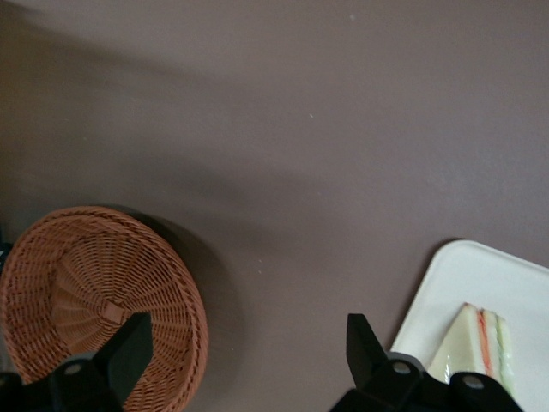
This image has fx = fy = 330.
Going 50 cm along the direction the fingers point: short of the reddish-brown wicker basket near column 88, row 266 still?
A. No B. Yes
A
For the reddish-brown wicker basket, what's the left/right correction for the gripper?
A. right: 24 cm B. left: 24 cm
B
